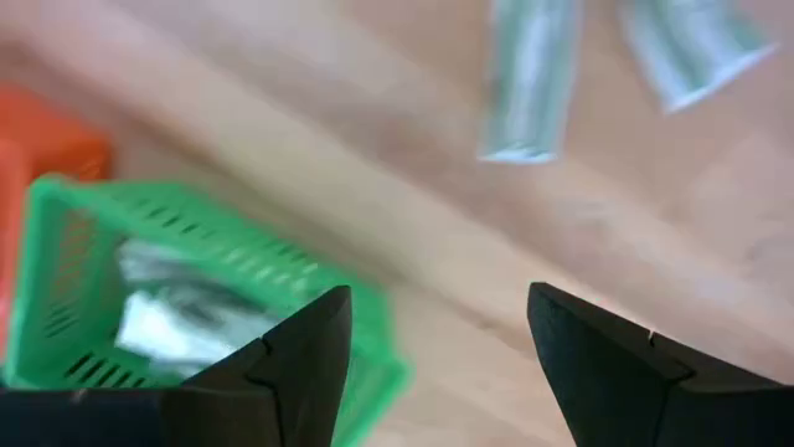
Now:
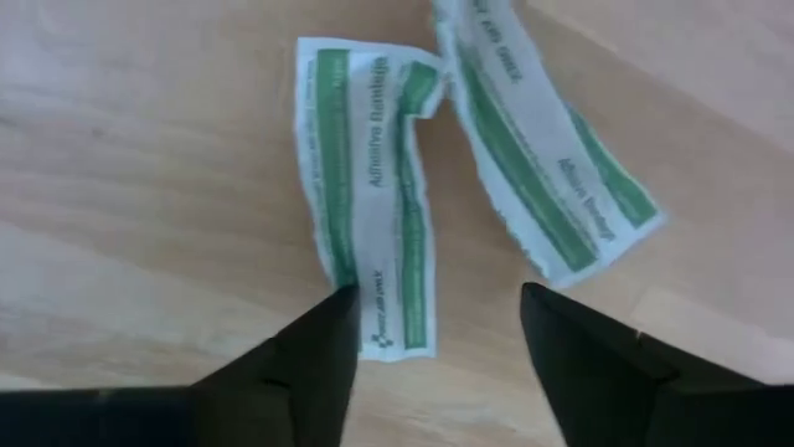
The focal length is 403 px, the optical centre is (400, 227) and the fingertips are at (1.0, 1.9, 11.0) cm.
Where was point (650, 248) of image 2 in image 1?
[748, 83]
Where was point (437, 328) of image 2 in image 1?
[567, 124]
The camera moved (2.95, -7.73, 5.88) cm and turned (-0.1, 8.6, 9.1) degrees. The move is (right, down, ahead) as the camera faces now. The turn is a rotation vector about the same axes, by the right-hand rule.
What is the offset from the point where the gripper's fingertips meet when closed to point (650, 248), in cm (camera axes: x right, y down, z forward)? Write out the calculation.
Match in image 1: (748, 83)
Lens distortion: small
Without the rotation = (748, 83) rotated by (0.1, -8.6, -9.1) degrees = (631, 54)
Disparity in y = 54 - 248 = -194 px
Pixels from centre = 54 - 227 = -173 px
Depth = (focal length * move down - pixels from centre * move ahead) / disparity = (403 * (-7.73) - (-173) * 5.88) / (-194) = (-3115.19 - (-1017.24)) / (-194) = -2097.95 / (-194) = 10.8 cm
Right of the camera = (x - centre x) * depth / focal length = (650 - 400) * 10.8 / 403 = 6.7 cm
Down from the camera = (y - centre y) * depth / focal length = (248 - 227) * 10.8 / 403 = 0.6 cm
Offset = (right, down, depth) - fingertips = (6.7, 0.6, 10.8) - (1.0, 1.9, 11.0) = (5.7, -1.3, -0.2) cm
Between the fingers? no
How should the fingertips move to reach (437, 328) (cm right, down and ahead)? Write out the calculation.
Match in image 1: (567, 124)
Lens distortion: small
Without the rotation = (567, 124) rotated by (0.1, -8.6, -9.1) degrees = (483, 109)
Disparity in y = 109 - 328 = -219 px
Pixels from centre = 109 - 227 = -118 px
Depth = (focal length * move down - pixels from centre * move ahead) / disparity = (403 * (-7.73) - (-118) * 5.88) / (-219) = (-3115.19 - (-693.84)) / (-219) = -2421.35 / (-219) = 11.1 cm
Right of the camera = (x - centre x) * depth / focal length = (437 - 400) * 11.1 / 403 = 1.0 cm
Down from the camera = (y - centre y) * depth / focal length = (328 - 227) * 11.1 / 403 = 2.8 cm
Offset = (right, down, depth) - fingertips = (1.0, 2.8, 11.1) - (1.0, 1.9, 11.0) = (0.0, 0.9, 0.1) cm
Between the fingers? yes
